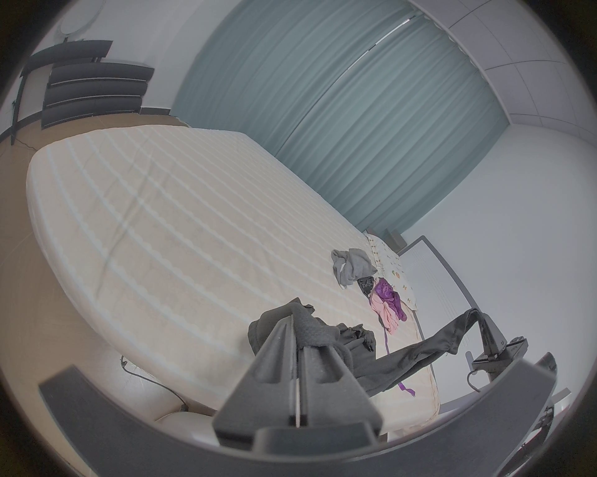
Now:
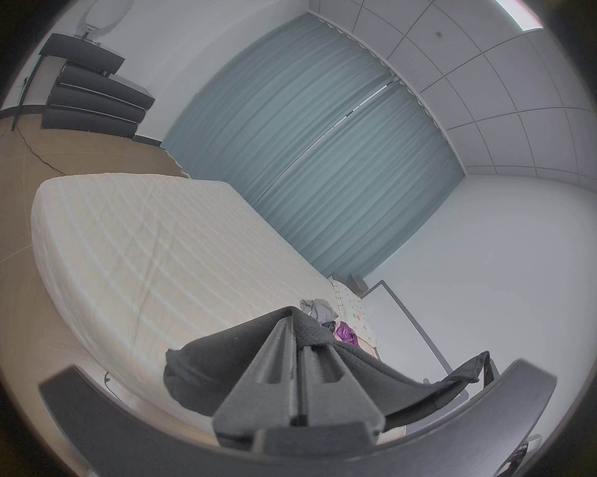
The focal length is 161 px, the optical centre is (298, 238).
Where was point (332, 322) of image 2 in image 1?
[370, 278]
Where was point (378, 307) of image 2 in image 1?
[418, 264]
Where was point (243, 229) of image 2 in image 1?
[261, 173]
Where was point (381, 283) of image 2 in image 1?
[422, 239]
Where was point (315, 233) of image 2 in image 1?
[345, 182]
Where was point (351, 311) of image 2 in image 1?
[390, 268]
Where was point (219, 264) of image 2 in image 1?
[227, 204]
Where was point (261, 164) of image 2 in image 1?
[278, 110]
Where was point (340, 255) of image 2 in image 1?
[375, 207]
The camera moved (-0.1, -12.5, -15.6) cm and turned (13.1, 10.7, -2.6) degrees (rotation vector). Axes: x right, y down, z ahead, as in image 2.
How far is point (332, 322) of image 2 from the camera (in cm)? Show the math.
Match in image 1: (370, 278)
Lens distortion: too large to triangulate
Depth by eye: about 92.3 cm
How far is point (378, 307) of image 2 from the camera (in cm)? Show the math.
Match in image 1: (418, 264)
Lens distortion: too large to triangulate
Depth by eye: about 149.9 cm
